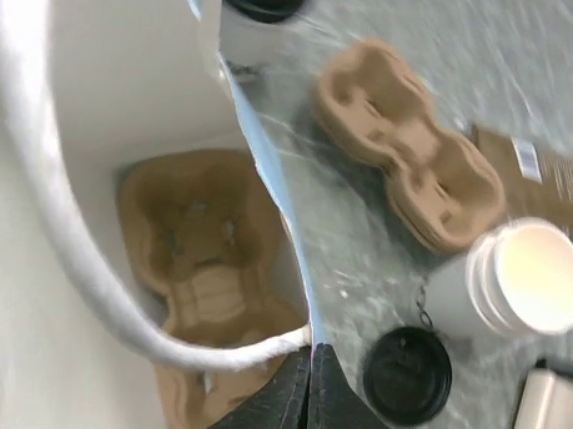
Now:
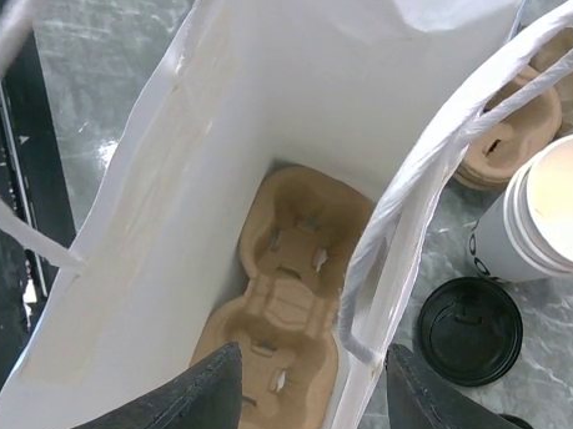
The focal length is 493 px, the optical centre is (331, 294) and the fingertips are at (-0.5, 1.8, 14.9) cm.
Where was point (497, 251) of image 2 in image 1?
[450, 306]
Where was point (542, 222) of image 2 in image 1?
[503, 287]
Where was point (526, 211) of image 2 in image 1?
[492, 276]
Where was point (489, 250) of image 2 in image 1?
[441, 304]
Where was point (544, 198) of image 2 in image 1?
[510, 270]
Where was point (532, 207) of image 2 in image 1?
[500, 274]
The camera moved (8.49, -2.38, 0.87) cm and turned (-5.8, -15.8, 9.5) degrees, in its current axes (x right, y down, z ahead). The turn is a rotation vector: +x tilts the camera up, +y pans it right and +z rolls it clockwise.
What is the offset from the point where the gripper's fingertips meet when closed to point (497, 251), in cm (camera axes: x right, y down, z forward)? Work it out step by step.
In image 1: (450, 306)
Lens distortion: small
With the camera's turn undone = (450, 306) rotated by (5.8, 15.8, -9.5) degrees = (605, 220)
Shift in x = 605 - 497 = 108 px
Pixels from centre = 605 - 331 = 274 px
Depth = (focal length · move right - pixels from centre · move ahead) / shift = (493 · 8.49 - 274 · 0.87) / 108 = (4185.57 - 238.38) / 108 = 3947.19 / 108 = 36.5 cm
Right of the camera = (x - centre x) · depth / focal length = (497 - 331) · 36.5 / 493 = 12.3 cm
Down from the camera = (y - centre y) · depth / focal length = (251 - 294) · 36.5 / 493 = -3.2 cm
From the fingertips = (right, down, depth) - fingertips = (12.3, -3.2, 36.5) - (-0.5, 1.8, 14.9) = (12.8, -5.0, 21.6) cm
Would closing now pinch that exact spot? no
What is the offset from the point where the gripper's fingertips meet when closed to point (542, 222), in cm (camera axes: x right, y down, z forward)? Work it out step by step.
In image 1: (503, 287)
Lens distortion: small
With the camera's turn undone = (503, 287) rotated by (5.8, 15.8, -9.5) degrees = (670, 186)
Shift in x = 670 - 542 = 128 px
Pixels from centre = 670 - 331 = 339 px
Depth = (focal length · move right - pixels from centre · move ahead) / shift = (493 · 8.49 - 339 · 0.87) / 128 = (4185.57 - 294.93) / 128 = 3890.64 / 128 = 30.4 cm
Right of the camera = (x - centre x) · depth / focal length = (542 - 331) · 30.4 / 493 = 13.0 cm
Down from the camera = (y - centre y) · depth / focal length = (222 - 294) · 30.4 / 493 = -4.4 cm
From the fingertips = (right, down, depth) - fingertips = (13.0, -4.4, 30.4) - (-0.5, 1.8, 14.9) = (13.5, -6.2, 15.5) cm
Would closing now pinch that exact spot? no
